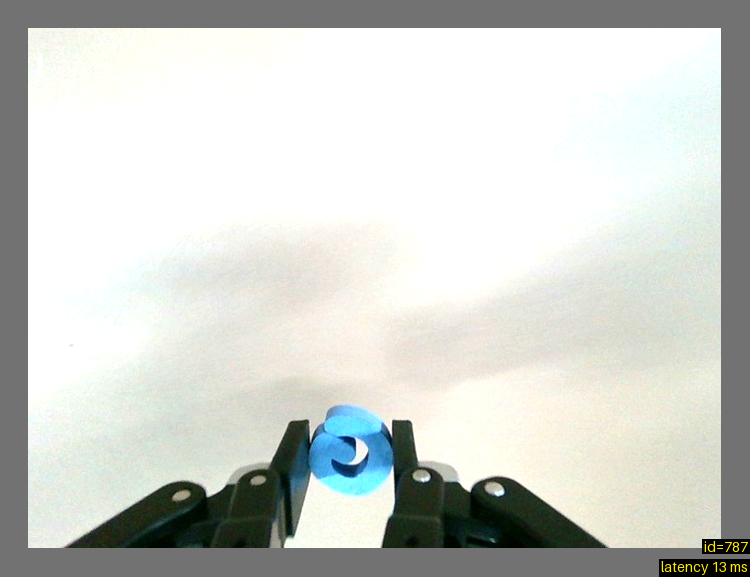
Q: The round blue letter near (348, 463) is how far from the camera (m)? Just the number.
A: 0.148
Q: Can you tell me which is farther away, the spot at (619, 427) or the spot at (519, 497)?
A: spot at (619, 427)
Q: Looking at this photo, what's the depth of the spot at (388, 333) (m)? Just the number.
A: 0.214
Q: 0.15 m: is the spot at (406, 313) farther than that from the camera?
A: yes
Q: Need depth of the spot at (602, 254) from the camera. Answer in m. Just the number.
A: 0.207
